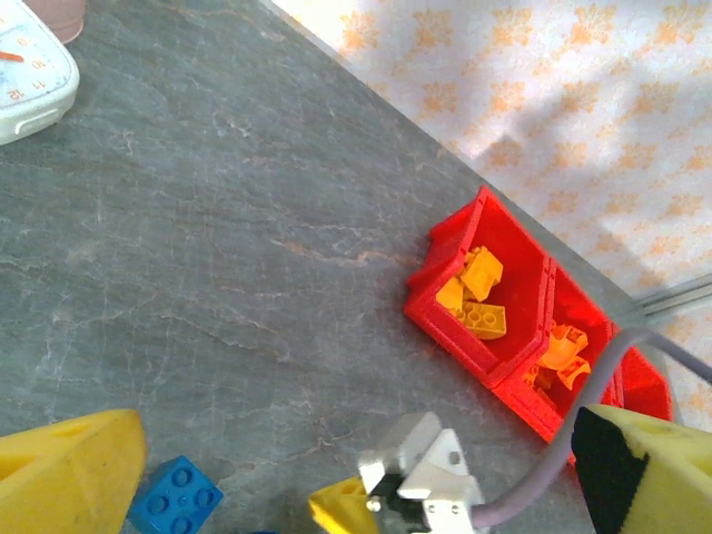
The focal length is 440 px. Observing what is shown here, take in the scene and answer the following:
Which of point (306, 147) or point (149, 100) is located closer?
point (149, 100)

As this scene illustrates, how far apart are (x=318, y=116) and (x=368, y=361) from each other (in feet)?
0.923

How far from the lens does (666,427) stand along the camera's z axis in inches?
3.01

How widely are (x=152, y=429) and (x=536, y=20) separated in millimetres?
589

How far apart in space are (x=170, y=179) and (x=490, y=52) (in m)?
0.442

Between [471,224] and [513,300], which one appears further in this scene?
[513,300]

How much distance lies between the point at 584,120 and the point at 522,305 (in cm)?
32.5

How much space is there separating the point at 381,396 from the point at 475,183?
0.401m

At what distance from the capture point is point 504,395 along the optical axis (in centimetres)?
42.3

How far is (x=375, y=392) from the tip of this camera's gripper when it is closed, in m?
0.289

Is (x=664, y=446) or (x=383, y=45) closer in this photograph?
(x=664, y=446)

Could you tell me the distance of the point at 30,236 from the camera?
0.876 ft

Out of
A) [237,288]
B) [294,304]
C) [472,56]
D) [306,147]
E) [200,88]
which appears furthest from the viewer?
[472,56]

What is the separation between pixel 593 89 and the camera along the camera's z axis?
580 millimetres

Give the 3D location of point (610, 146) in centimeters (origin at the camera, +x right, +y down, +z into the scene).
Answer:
(38.3, -18.0, 64.0)

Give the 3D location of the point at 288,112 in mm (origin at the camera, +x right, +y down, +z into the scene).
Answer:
(-66, -166, 466)

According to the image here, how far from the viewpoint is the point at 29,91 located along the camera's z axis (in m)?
0.272

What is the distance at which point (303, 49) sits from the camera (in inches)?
21.11

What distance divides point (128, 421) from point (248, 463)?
0.218m

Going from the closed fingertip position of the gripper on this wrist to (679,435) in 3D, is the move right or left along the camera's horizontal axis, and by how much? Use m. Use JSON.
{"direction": "right", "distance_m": 0.054}

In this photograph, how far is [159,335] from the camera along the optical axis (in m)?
0.287

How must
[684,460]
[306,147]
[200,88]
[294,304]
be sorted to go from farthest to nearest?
[306,147]
[200,88]
[294,304]
[684,460]

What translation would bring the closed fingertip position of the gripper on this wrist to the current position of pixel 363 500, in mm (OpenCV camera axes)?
(6, 101, 160)

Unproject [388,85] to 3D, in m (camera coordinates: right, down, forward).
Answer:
(0.053, -0.256, 0.610)

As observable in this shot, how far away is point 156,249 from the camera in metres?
0.312

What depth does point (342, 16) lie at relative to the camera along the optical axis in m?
0.552

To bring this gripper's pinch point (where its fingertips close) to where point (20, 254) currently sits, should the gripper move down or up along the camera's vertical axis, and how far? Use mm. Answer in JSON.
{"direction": "up", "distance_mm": 43}
